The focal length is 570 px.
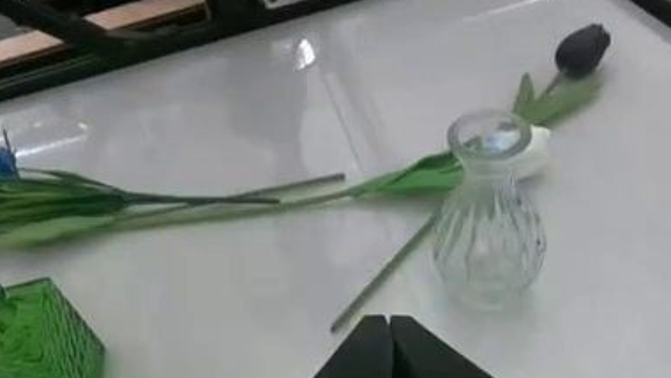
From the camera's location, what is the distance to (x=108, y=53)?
0.632m

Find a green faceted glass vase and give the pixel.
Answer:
(18, 355)

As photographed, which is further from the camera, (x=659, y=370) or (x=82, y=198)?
(x=82, y=198)

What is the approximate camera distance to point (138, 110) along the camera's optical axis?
22.17 inches

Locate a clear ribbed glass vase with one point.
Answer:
(488,219)

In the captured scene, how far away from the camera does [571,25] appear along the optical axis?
20.91 inches

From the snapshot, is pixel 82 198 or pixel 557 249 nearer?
pixel 557 249

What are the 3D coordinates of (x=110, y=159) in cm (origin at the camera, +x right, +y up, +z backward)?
(-20.0, 2.5, -50.9)

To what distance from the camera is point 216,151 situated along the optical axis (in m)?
0.489

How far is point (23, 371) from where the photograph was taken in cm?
27.7

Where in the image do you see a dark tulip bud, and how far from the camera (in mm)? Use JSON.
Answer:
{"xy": [581, 48], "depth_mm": 457}

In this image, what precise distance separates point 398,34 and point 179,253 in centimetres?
31.7

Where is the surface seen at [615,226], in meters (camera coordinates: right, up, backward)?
(0.173, -0.024, -0.350)

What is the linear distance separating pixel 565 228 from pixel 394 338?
11.71 inches

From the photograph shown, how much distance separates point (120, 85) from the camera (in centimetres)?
60.7

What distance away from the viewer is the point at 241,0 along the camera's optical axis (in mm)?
630

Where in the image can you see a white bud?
(537, 143)

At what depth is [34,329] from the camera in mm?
279

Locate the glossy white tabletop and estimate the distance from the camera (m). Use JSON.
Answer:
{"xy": [212, 112], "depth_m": 0.536}

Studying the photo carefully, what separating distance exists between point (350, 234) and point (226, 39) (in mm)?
344

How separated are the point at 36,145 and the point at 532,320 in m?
0.477

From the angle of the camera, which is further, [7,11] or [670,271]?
[7,11]
